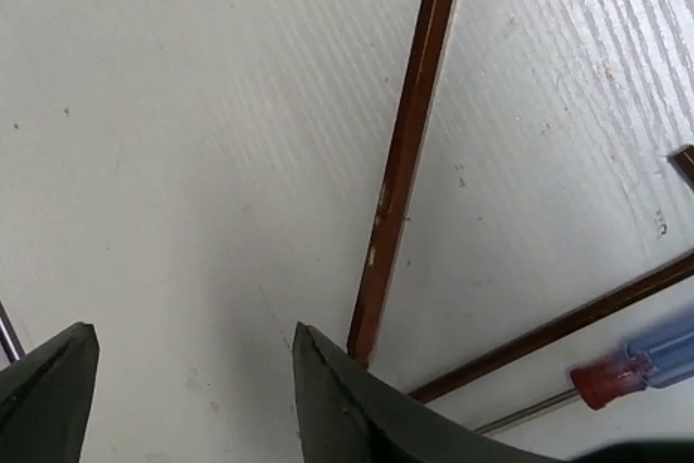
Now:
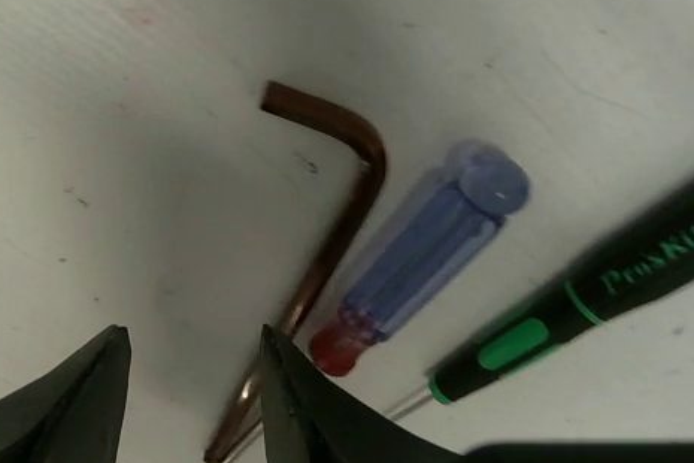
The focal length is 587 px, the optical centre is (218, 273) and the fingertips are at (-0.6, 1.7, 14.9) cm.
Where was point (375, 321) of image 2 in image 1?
[651, 367]
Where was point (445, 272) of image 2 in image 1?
out of view
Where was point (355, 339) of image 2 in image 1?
[622, 380]
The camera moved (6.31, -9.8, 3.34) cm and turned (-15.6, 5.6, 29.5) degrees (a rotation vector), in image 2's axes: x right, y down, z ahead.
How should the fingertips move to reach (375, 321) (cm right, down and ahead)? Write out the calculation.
Same point in image 1: (651, 367)
Lens distortion: small
Corrected for the turn = (651, 367) rotated by (15.6, -5.6, -29.5) degrees = (537, 5)
Parallax in y = 5 - 321 = -316 px
Pixels from centre = 5 - 273 = -268 px
Depth = (focal length * move down - pixels from centre * move ahead) / parallax = (587 * (-9.8) - (-268) * 3.34) / (-316) = (-5752.6 - (-895.12)) / (-316) = -4857.48 / (-316) = 15.4 cm
Right of the camera = (x - centre x) * depth / focal length = (375 - 218) * 15.4 / 587 = 4.1 cm
Down from the camera = (y - centre y) * depth / focal length = (321 - 273) * 15.4 / 587 = 1.3 cm
From the fingertips = (right, down, depth) - fingertips = (4.1, 1.3, 15.4) - (-0.6, 1.7, 14.9) = (4.7, -0.4, 0.5) cm
Between the fingers? maybe
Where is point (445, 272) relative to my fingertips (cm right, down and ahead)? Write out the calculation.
Same point in image 1: out of view, so can't triangulate
Depth ≈ 14.5 cm
Right of the camera = (x - centre x) * depth / focal length = (445 - 218) * 14.5 / 587 = 5.6 cm
Down from the camera = (y - centre y) * depth / focal length = (272 - 273) * 14.5 / 587 = 0.0 cm
From the fingertips = (right, down, depth) - fingertips = (5.6, 0.0, 14.5) - (-0.6, 1.7, 14.9) = (6.2, -1.7, -0.4) cm
Between the fingers? no
